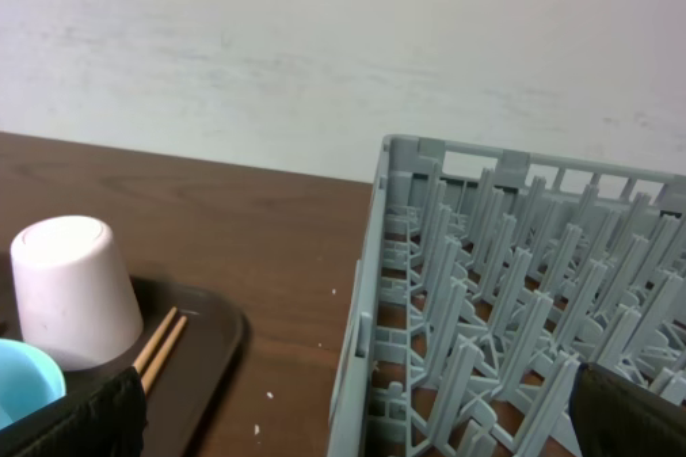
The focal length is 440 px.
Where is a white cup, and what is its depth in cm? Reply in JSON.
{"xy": [82, 320], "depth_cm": 27.7}
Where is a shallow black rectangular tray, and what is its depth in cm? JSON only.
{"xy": [198, 361], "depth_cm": 31.0}
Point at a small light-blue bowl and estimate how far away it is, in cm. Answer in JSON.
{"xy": [18, 372], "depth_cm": 24.2}
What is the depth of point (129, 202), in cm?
49.9
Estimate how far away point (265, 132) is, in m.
0.59
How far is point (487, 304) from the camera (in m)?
0.40
